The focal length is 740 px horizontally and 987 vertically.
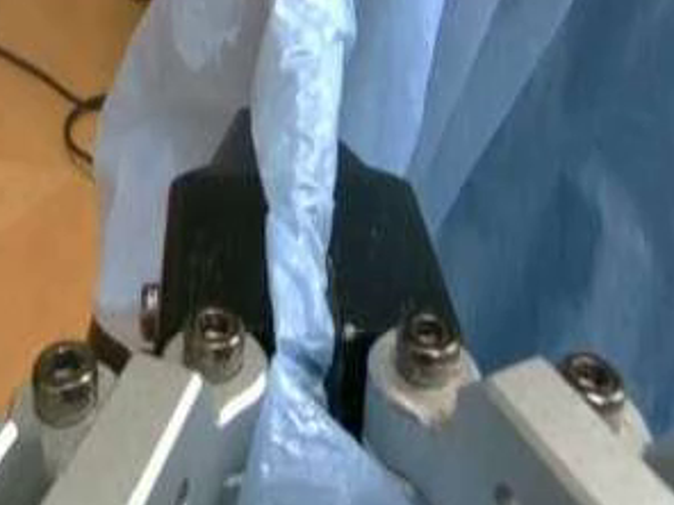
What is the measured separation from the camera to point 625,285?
0.694 ft

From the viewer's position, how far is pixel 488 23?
7.08 inches

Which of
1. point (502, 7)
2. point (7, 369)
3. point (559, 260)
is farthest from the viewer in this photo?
point (7, 369)

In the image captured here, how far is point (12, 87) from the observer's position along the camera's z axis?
0.89 m

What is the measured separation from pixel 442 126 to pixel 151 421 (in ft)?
0.43

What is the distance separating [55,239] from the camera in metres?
0.80

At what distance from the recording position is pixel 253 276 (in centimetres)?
9.7

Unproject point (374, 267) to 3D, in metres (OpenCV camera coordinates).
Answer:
(0.005, 0.001, 0.103)

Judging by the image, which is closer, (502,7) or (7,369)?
(502,7)

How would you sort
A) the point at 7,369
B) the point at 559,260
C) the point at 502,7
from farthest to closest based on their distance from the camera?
the point at 7,369, the point at 559,260, the point at 502,7

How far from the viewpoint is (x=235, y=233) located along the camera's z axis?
0.335 feet

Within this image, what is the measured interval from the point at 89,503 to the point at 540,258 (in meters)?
0.17

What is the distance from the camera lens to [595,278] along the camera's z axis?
0.21 metres

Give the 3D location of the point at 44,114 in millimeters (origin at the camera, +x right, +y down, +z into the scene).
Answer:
(-369, -129, 888)

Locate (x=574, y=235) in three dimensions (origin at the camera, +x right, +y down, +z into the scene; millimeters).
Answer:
(64, -4, 214)

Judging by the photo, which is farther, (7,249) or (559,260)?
(7,249)

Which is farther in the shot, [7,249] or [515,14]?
[7,249]

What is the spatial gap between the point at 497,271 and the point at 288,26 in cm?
13.6

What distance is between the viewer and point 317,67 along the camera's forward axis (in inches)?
3.99

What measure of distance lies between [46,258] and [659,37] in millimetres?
711

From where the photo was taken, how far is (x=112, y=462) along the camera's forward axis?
72mm
